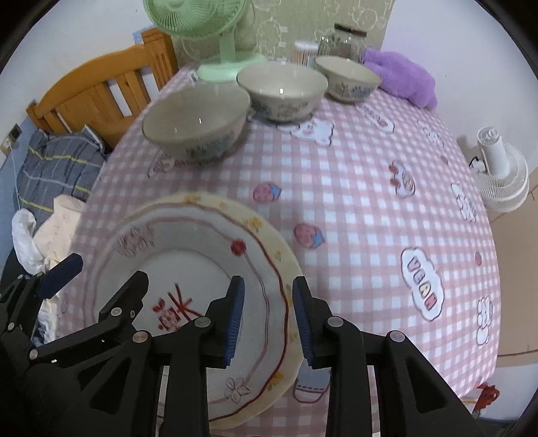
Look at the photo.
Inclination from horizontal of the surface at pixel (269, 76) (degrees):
49°
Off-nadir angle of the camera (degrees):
26°
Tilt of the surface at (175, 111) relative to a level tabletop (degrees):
52°
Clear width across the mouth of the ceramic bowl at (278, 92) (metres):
0.116 m
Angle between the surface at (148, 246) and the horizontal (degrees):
42°
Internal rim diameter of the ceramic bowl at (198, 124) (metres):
0.116 m
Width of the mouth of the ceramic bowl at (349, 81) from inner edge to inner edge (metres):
0.113 m
